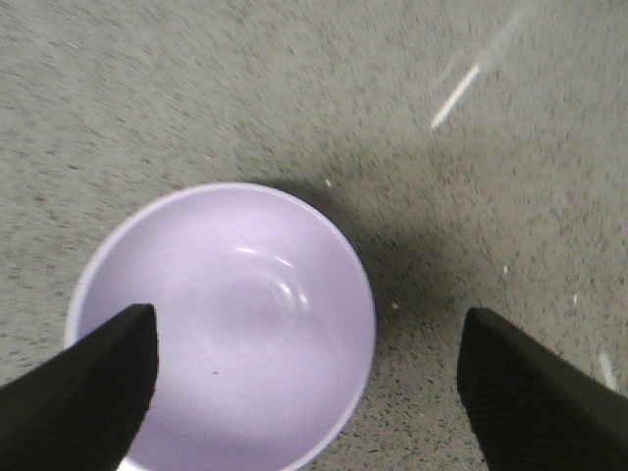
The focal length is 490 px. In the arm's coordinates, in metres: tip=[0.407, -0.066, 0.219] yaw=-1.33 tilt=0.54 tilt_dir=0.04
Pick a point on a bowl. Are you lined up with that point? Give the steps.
Bowl: at (256, 285)
Where the gripper would land: (275, 319)
Error right in the picture ~ -0.010 m
Error up in the picture ~ 0.018 m
Picture right, in the arm's axes = (cos(yaw), sin(yaw)) = (cos(-1.33), sin(-1.33)) = (0.238, -0.971)
Picture up, in the arm's axes = (-sin(yaw), cos(yaw)) = (0.971, 0.238)
Move = error right * picture right + error up * picture up = -0.010 * (0.238, -0.971) + 0.018 * (0.971, 0.238) = (0.015, 0.014) m
New position = tip + move = (0.407, -0.066) + (0.015, 0.014) = (0.422, -0.052) m
Length of the move = sqrt(0.015**2 + 0.014**2) = 0.021 m
Lined up (within 0.02 m)? 0.021 >= 0.02, so no
